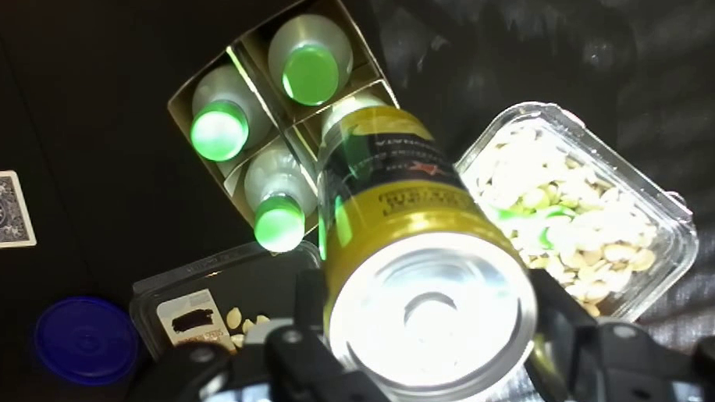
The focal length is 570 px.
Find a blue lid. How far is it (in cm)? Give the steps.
Position in the image: (86, 337)
Edge pixels: (33, 341), (136, 341)
Size in the image = 136 - 33 = 103 px
Real size ≈ 9.1 cm
Distance = focal length × real size / size in the image = 570 × 9.1 / 103 = 50.4 cm
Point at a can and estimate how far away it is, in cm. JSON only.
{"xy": [429, 311], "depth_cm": 15.5}
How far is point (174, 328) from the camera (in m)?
0.503
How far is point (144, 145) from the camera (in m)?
0.446
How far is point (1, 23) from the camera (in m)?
0.412
